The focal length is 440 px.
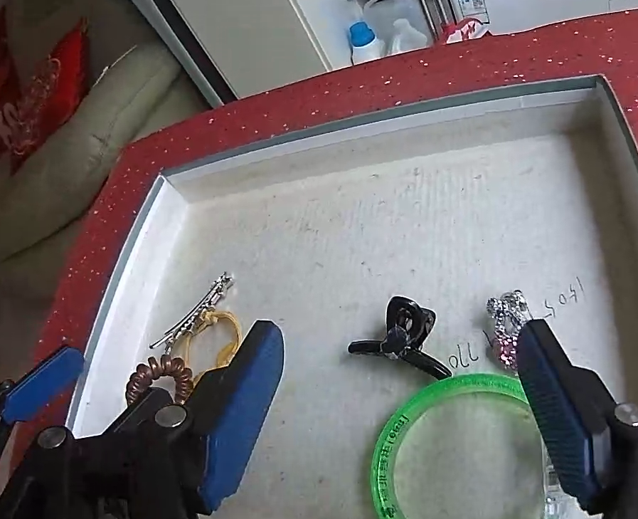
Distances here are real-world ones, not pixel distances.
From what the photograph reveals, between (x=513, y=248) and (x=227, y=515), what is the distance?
181 mm

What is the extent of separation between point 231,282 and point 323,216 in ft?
0.215

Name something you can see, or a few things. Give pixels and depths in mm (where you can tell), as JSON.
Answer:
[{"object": "copper spiral hair tie", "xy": [157, 370]}, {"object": "green bangle", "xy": [467, 473]}, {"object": "sparkly pink clip", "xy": [506, 318], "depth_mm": 154}, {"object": "silver hair clip", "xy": [193, 312], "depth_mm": 241}, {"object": "shallow white tray", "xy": [636, 187], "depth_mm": 139}]

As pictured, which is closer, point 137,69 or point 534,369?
point 534,369

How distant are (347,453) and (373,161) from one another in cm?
15.9

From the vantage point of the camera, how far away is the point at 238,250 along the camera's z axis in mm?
265

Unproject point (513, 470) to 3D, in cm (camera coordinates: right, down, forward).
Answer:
(6.6, 7.8, 13.4)

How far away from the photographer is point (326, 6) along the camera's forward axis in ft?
2.992

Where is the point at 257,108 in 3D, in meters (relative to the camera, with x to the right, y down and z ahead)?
(-0.056, -0.127, 0.359)

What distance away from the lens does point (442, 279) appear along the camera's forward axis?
0.190 metres

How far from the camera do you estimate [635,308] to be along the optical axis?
138mm

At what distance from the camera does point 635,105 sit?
185mm

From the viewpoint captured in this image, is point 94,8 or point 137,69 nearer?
point 137,69

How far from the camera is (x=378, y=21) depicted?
1.025m

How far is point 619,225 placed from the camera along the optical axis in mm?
157

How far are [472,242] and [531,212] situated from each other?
1.24 inches

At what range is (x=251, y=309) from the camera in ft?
0.771

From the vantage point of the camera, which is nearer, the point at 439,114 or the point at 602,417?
the point at 602,417
